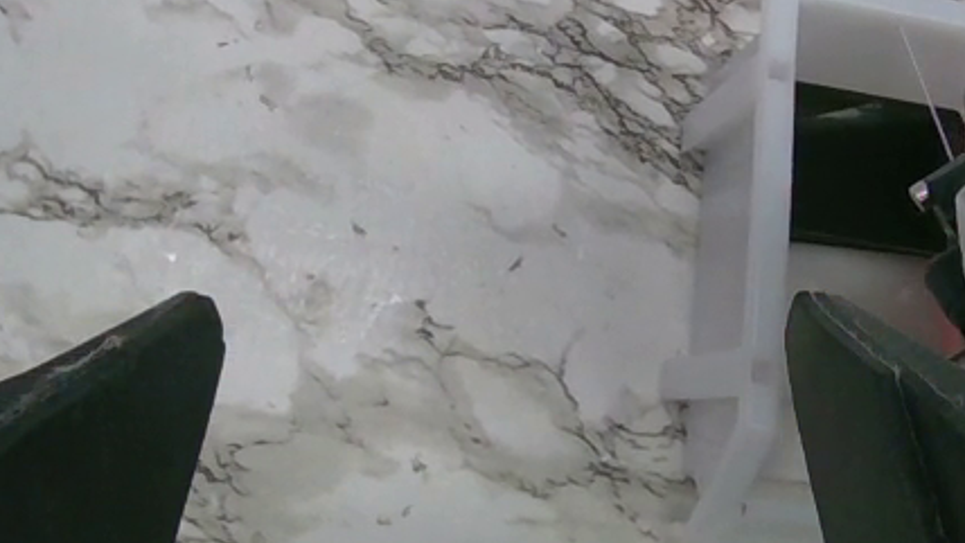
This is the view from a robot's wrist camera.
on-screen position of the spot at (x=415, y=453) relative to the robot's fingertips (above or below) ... below
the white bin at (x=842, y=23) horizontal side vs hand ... right
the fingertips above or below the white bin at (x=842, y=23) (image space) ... below
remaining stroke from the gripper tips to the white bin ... 15.6 cm
